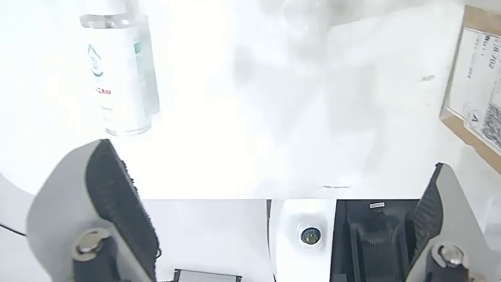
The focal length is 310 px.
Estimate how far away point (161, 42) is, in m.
0.26
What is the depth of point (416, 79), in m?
0.29
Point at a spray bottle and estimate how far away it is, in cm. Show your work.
Location: (112, 44)
Edge pixels: (86, 42), (140, 32)
Span in the image = sqrt((140 - 86)^2 + (42 - 32)^2) = 55 px
Physical span ≈ 3.9 cm
Distance from the camera = focal length * physical span / span in the image = 310 * 3.9 / 55 = 22.0 cm
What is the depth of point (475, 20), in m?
0.25
